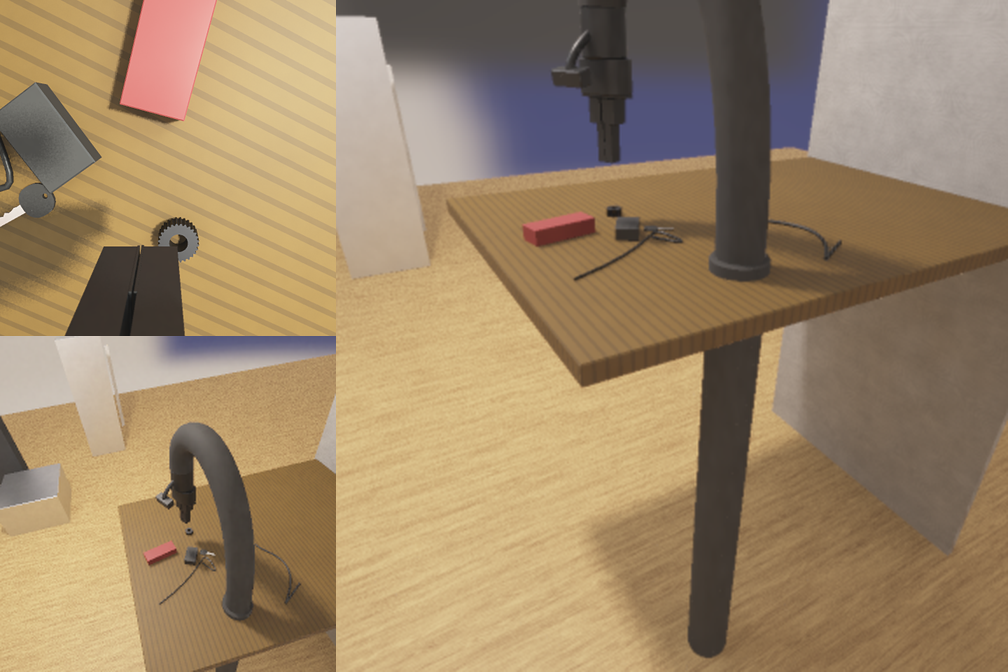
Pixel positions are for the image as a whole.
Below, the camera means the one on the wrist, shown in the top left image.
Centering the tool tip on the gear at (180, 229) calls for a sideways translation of 0.8 in to the right.
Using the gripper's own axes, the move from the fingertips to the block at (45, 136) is 2.7 in to the left, 1.9 in up and 3.3 in forward.
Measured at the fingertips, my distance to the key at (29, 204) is 5.4 in.
